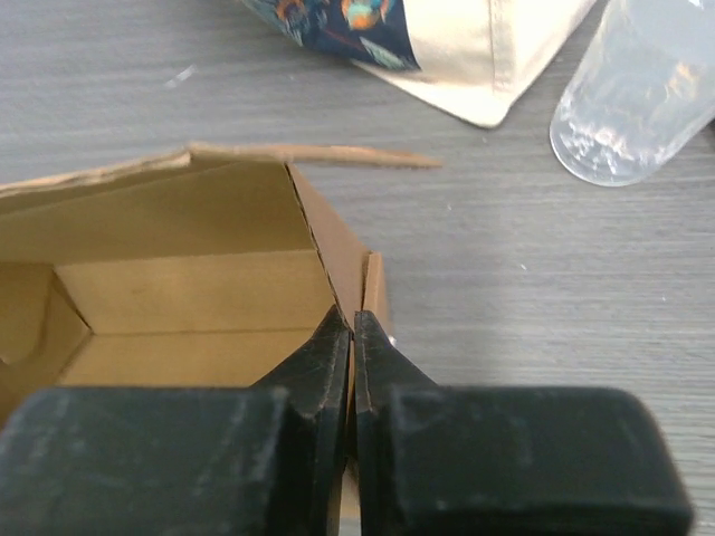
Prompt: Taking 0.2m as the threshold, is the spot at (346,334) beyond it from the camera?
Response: No.

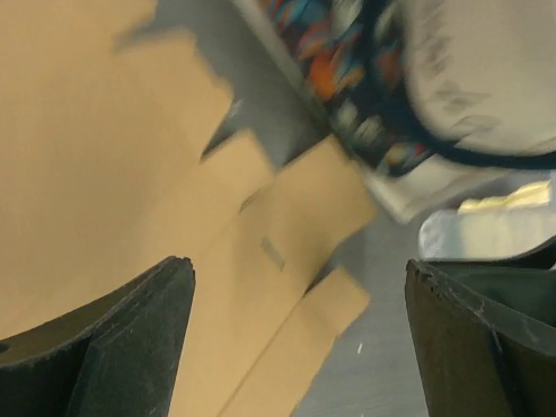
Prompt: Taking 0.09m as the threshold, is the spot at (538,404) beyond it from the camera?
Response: No.

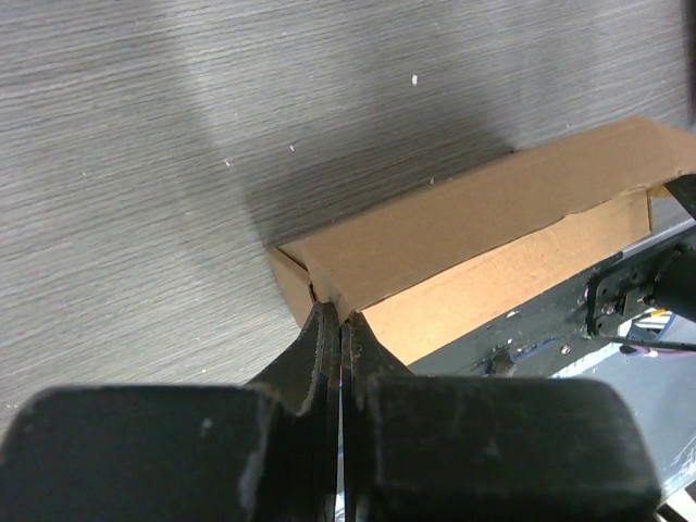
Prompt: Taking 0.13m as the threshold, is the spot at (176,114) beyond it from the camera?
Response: Yes.

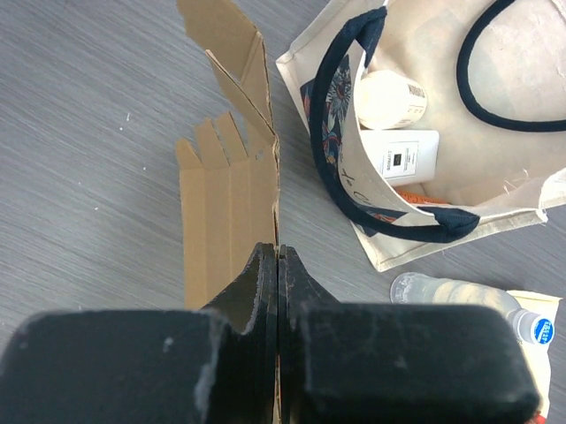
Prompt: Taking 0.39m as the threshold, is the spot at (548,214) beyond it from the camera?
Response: Yes.

